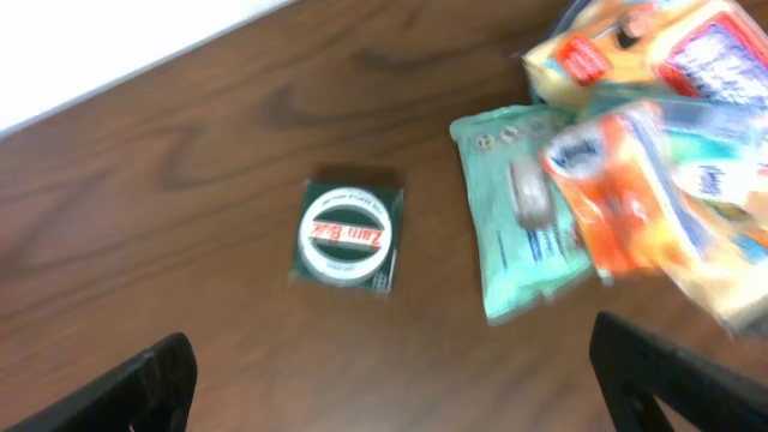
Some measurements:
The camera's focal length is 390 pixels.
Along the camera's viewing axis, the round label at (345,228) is 24.2 cm out.
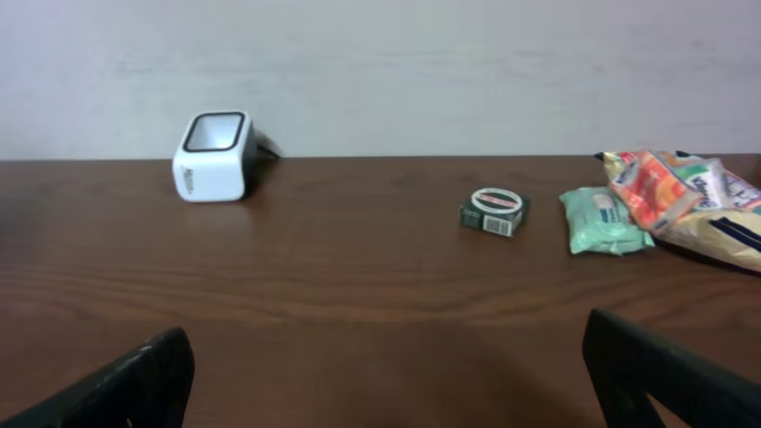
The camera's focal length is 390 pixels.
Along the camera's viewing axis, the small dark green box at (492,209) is 42.8 cm out.
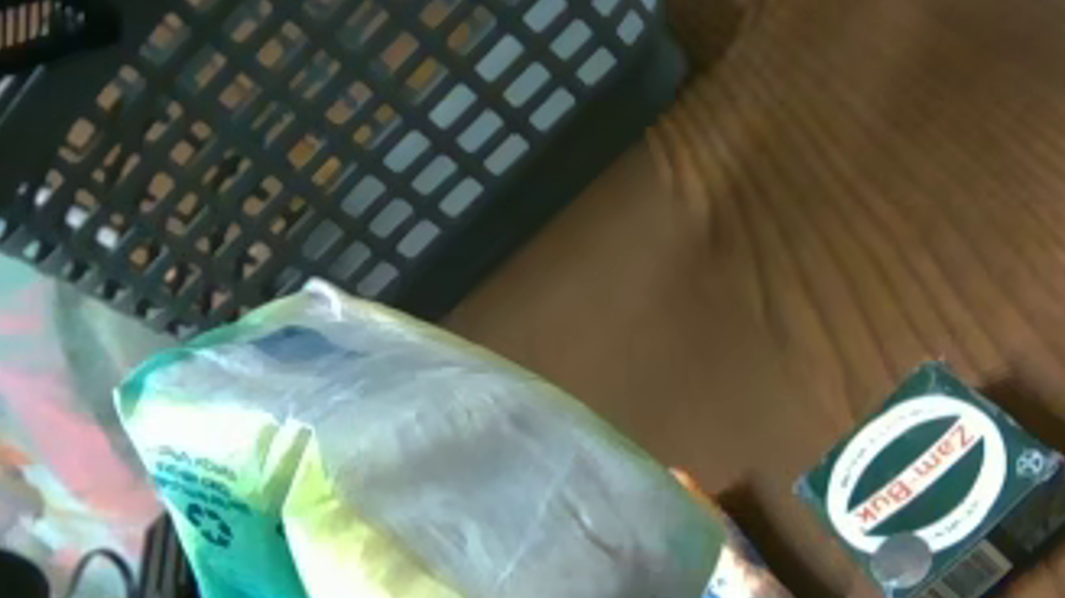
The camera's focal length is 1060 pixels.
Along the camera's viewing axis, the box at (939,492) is 31.4 cm out.
